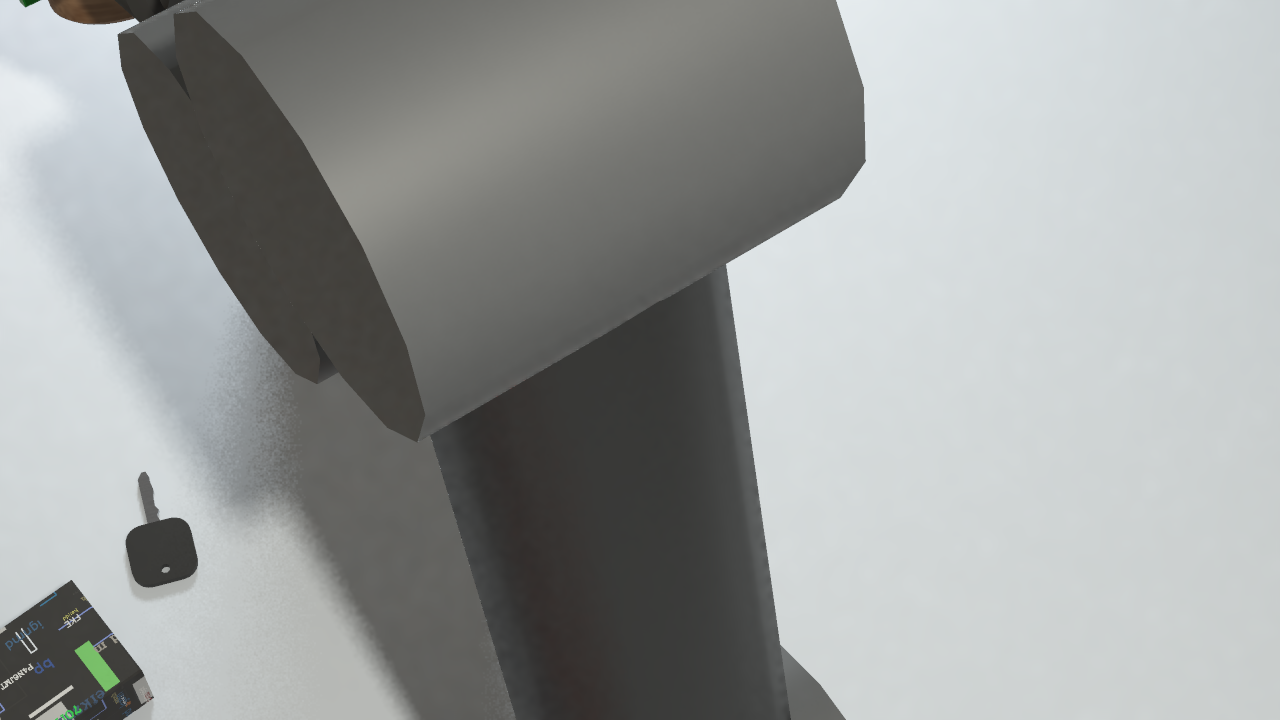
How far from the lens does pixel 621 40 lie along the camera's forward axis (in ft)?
1.66

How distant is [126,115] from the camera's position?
1119 mm

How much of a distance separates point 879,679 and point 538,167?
54.4 cm

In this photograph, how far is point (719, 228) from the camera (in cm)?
53.5

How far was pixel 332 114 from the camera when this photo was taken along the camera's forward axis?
48.9cm

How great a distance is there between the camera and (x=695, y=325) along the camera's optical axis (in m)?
0.58

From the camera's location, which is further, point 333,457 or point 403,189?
point 333,457

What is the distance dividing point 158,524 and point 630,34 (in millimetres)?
569

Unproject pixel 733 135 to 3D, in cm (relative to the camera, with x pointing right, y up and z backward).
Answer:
(2.0, 4.8, -51.9)

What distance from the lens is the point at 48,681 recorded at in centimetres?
95.7

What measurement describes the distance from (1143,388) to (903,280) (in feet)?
0.38

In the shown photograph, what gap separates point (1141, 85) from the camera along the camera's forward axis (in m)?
1.14

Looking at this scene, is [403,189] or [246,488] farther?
[246,488]

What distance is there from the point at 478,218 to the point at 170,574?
55.2cm

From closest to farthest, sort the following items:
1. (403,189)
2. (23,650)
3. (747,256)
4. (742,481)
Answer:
1. (403,189)
2. (742,481)
3. (23,650)
4. (747,256)

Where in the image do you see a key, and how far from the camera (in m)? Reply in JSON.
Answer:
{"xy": [160, 545], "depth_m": 1.017}

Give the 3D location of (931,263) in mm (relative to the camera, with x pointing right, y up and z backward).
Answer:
(131, 43, -1095)

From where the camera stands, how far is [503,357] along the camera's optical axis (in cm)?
52.0
